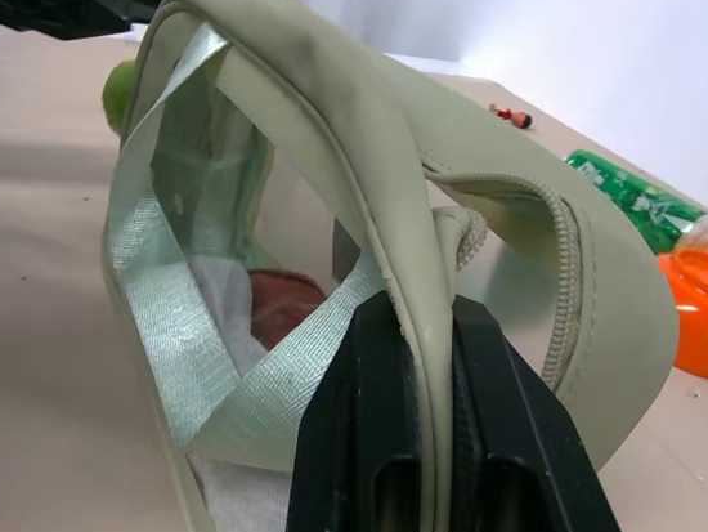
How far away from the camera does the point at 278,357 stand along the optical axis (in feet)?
0.36

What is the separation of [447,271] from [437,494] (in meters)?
0.03

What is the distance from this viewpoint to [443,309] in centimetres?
7.4

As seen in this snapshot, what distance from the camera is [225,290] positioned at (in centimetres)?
22.3

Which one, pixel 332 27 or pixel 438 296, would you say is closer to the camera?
pixel 438 296

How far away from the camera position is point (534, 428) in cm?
6.1

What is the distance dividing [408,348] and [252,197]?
6.39 inches

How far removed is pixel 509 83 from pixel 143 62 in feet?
2.51

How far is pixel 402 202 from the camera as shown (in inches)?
3.40

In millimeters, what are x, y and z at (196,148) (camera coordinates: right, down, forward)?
(-62, -46, 200)

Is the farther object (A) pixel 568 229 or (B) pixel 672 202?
(B) pixel 672 202

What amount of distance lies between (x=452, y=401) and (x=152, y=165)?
0.17 metres

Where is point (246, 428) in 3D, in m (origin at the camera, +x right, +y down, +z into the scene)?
(-0.024, 0.037, 0.116)

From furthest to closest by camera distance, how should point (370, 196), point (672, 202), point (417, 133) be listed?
point (672, 202) > point (417, 133) > point (370, 196)

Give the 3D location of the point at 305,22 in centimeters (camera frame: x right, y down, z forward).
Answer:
(-1.2, -6.1, 12.4)

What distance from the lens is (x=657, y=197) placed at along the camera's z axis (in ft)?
1.46

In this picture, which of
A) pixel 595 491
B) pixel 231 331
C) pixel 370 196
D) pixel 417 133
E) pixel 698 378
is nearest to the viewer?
pixel 595 491

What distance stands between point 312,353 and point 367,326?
0.120 ft

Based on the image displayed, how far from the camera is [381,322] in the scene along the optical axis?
0.07m

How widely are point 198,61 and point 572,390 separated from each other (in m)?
0.14

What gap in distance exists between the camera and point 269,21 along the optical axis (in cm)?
12.9

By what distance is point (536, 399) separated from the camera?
0.06 m

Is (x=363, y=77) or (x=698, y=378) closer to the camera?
(x=363, y=77)
